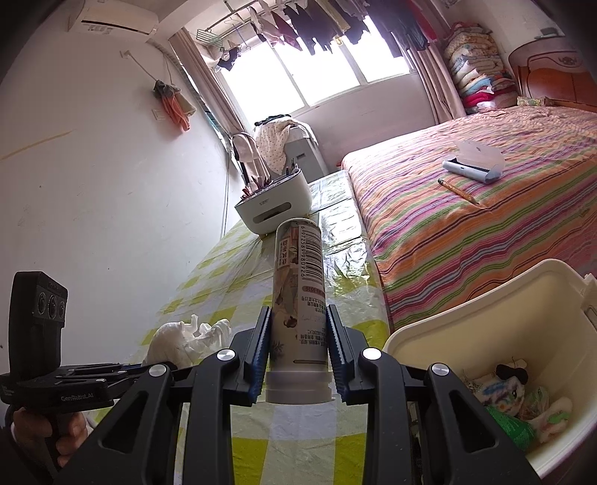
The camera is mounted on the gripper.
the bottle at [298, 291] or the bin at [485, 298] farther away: the bin
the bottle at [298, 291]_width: 2.7 cm
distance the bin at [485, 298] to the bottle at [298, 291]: 16.8 cm
